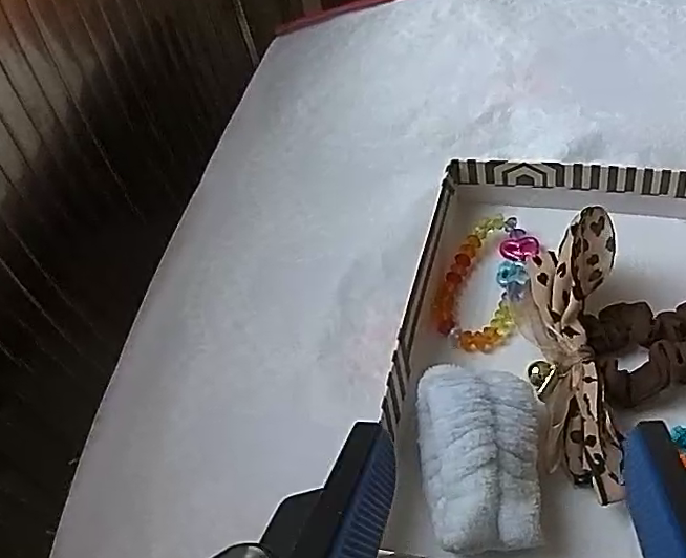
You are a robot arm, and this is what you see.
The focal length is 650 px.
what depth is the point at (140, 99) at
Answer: I'd say 21 in.
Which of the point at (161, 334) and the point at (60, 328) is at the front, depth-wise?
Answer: Pretty sure it's the point at (161, 334).
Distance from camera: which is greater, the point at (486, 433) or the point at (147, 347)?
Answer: The point at (147, 347) is farther.
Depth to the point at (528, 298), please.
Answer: Around 13 in.
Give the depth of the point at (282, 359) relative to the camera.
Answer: It's about 14 in away.
